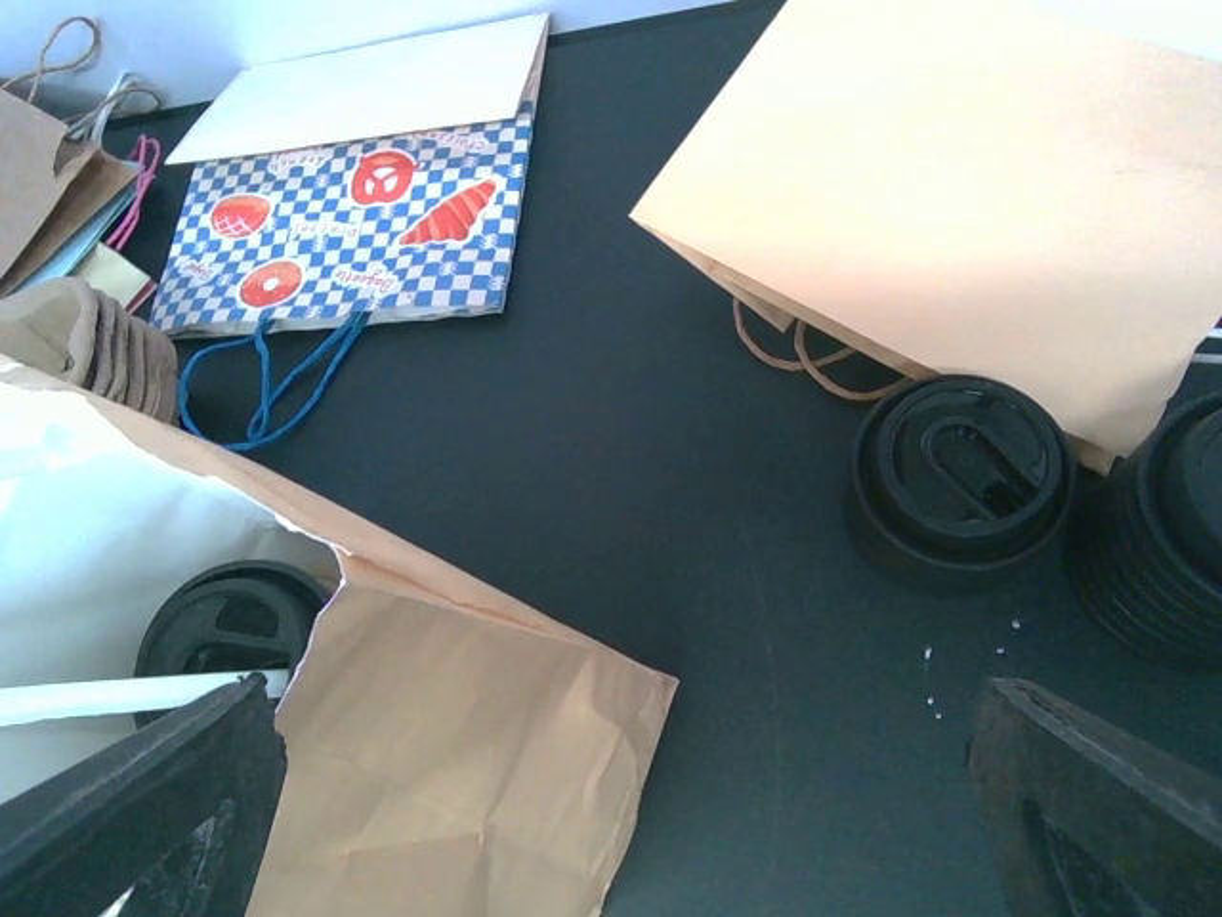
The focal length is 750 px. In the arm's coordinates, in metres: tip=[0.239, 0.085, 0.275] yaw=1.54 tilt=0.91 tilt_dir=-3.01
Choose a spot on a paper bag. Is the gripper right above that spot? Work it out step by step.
Paper bag: at (969, 186)
Going straight down, the gripper lands at: (742, 784)
Error right in the image ~ 0.134 m
Error up in the image ~ 0.271 m
Image right, in the arm's axes = (cos(yaw), sin(yaw)) = (cos(1.54), sin(1.54)) = (0.031, 1.000)
Image up, in the arm's axes = (-sin(yaw), cos(yaw)) = (-1.000, 0.031)
Move = error right * image right + error up * image up = 0.134 * (0.031, 1.000) + 0.271 * (-1.000, 0.031) = (-0.267, 0.142) m
New position = tip + move = (0.239, 0.085) + (-0.267, 0.142) = (-0.028, 0.227) m
Distance to move = sqrt((-0.267)**2 + 0.142**2) = 0.302 m
Lined up (within 0.02 m)? 0.302 >= 0.02, so no
